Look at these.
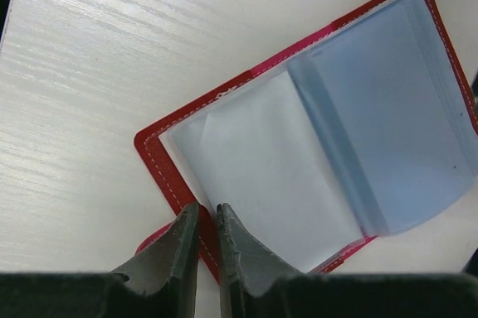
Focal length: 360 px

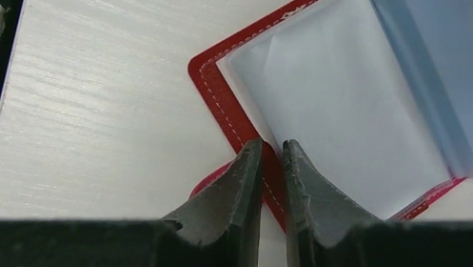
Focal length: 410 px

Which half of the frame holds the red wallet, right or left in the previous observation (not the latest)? right
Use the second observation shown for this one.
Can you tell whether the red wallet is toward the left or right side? right
